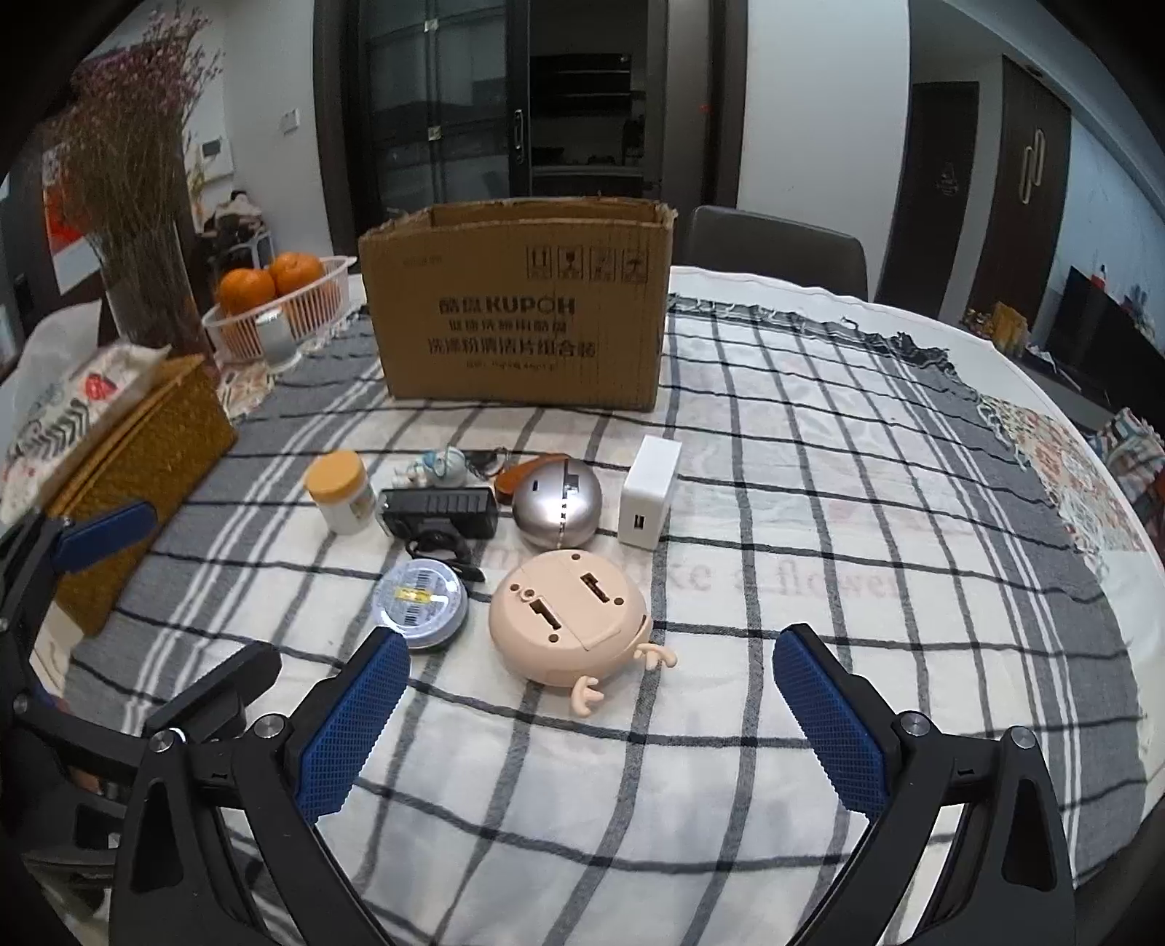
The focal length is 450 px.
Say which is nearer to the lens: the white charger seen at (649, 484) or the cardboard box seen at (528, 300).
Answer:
The white charger.
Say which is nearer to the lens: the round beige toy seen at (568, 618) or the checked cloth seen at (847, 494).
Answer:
The round beige toy.
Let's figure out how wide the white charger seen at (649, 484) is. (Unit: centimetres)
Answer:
2.5 cm.
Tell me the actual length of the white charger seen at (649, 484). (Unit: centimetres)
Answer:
6.2 cm.
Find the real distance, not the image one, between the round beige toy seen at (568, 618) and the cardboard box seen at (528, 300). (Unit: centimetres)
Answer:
21.8 cm.
